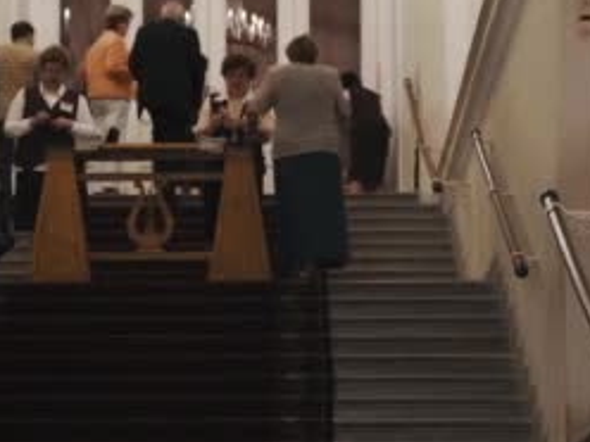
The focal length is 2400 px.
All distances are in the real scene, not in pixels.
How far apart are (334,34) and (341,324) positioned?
8.46m

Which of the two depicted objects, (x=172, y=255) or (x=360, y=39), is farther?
(x=360, y=39)

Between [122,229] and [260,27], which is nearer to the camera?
[122,229]

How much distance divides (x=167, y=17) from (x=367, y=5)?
5310 mm

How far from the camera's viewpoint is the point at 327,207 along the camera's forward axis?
41.5 ft

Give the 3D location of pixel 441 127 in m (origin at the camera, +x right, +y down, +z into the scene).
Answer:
(1.07, -0.69, 17.67)

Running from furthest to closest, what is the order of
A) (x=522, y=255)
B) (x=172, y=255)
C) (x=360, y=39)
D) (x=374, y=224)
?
(x=360, y=39) → (x=374, y=224) → (x=172, y=255) → (x=522, y=255)

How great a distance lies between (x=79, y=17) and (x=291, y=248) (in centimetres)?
836

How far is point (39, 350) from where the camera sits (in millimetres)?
11530

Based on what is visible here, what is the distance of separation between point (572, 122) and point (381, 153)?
8.52 meters

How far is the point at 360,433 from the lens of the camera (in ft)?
36.9

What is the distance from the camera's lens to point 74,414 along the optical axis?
34.9 ft

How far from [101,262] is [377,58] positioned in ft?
21.9

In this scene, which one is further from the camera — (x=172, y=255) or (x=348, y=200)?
(x=348, y=200)

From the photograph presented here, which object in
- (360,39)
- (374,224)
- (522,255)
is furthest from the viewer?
(360,39)

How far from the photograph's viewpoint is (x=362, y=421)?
1133 centimetres

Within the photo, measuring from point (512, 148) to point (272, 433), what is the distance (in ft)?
9.04

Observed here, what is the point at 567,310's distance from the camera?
1068cm

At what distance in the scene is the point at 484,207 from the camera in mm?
14262

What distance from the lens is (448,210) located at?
16488mm

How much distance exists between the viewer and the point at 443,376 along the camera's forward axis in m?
11.9

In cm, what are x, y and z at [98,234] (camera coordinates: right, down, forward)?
(-125, 8, 1527)

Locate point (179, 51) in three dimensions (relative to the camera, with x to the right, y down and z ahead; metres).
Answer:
(-0.73, -1.08, 15.23)
